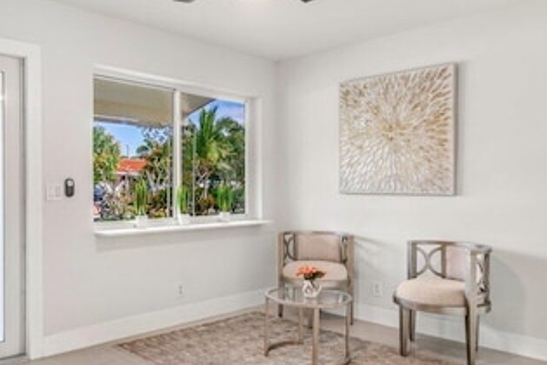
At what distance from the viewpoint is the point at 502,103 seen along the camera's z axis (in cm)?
391

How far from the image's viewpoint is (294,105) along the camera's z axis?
5194 mm

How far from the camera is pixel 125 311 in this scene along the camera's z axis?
3845 millimetres

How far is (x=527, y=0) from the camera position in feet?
12.5

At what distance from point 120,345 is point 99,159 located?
4.80 feet

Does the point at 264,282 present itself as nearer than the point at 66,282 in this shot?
No

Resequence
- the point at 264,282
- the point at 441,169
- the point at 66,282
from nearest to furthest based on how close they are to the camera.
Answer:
the point at 66,282 → the point at 441,169 → the point at 264,282

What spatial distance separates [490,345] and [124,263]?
2.87 m

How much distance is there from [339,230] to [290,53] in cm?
180

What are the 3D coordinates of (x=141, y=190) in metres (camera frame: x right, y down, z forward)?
(-1.14, 0.07, 4.13)

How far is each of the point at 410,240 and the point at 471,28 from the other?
5.59 ft

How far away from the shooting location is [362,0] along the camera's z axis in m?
3.65

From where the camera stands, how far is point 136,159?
4150 millimetres

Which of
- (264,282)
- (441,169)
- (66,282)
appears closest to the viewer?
(66,282)

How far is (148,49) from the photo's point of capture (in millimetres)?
4050

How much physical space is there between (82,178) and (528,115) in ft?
10.8

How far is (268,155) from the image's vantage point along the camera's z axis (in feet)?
17.0

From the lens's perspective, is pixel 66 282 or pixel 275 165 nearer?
pixel 66 282

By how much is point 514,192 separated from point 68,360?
135 inches

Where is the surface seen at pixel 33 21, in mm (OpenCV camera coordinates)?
(-1689, -1125, 3323)

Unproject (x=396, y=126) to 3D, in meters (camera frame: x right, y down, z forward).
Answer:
(1.01, -0.47, 4.37)

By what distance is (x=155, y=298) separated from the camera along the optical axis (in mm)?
4069
